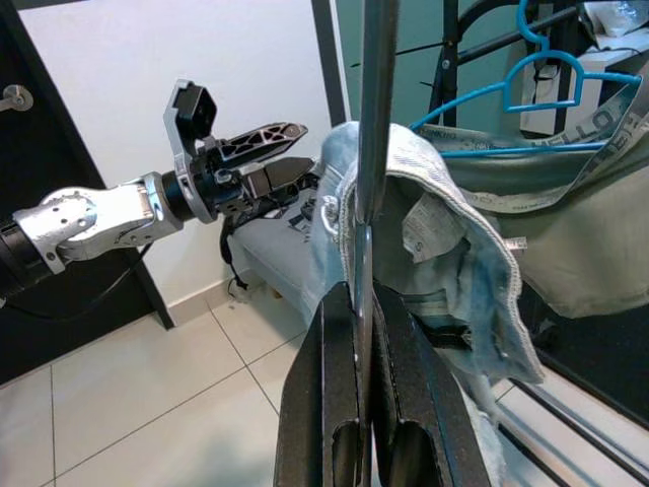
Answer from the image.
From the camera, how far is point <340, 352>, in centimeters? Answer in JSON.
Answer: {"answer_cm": 7.4}
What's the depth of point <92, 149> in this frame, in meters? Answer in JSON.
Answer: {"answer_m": 1.126}
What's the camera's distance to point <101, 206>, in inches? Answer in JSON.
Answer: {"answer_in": 12.9}
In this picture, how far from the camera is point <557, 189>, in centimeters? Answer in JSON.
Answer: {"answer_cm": 49.4}
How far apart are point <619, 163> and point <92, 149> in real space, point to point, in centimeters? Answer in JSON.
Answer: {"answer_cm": 119.7}
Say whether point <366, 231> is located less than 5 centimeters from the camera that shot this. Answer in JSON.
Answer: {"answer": false}
